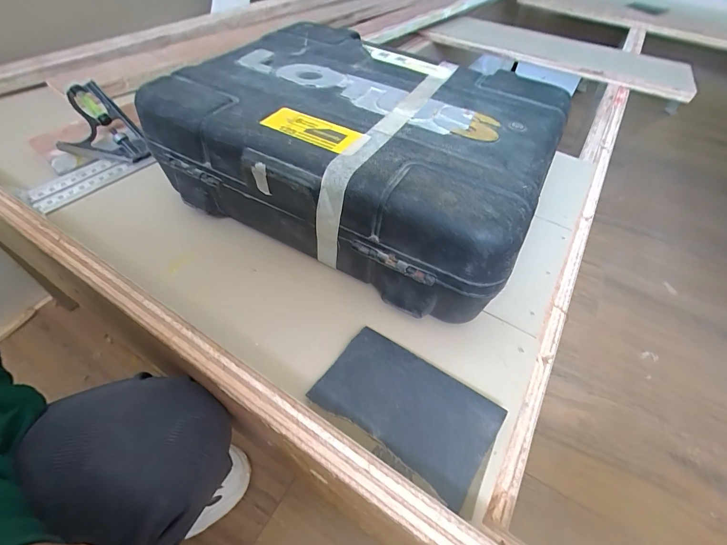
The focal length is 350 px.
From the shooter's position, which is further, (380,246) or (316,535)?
(316,535)

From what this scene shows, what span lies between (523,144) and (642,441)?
68.0cm

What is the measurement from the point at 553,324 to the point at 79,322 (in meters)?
0.850

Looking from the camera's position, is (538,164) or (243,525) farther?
(243,525)

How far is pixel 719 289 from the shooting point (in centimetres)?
88.8

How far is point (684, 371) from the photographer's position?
28.65 inches

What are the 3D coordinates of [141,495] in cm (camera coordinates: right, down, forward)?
(-13.2, 13.2, 20.6)

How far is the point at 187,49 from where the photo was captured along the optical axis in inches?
20.25

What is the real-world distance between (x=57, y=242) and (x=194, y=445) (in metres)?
0.189

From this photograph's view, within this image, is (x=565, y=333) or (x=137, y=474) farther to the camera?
(x=565, y=333)

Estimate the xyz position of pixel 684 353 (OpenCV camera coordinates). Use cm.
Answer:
(69.6, 17.5, 75.3)

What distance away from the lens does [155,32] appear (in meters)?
0.528

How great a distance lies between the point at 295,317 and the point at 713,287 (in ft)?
3.729

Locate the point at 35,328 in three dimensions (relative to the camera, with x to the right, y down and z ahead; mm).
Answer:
(-660, 112, 698)

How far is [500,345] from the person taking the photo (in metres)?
0.271

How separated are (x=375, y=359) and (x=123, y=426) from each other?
0.167 metres

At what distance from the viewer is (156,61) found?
49.8 cm

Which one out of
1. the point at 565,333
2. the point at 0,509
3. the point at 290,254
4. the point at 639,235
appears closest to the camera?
the point at 0,509

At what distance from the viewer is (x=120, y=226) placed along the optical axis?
33.2 centimetres

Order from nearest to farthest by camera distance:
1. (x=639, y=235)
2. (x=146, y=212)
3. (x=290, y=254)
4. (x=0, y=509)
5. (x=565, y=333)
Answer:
(x=0, y=509)
(x=290, y=254)
(x=146, y=212)
(x=565, y=333)
(x=639, y=235)

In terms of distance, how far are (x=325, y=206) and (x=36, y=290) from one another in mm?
804

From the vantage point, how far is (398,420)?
8.95 inches

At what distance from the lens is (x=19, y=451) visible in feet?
0.747
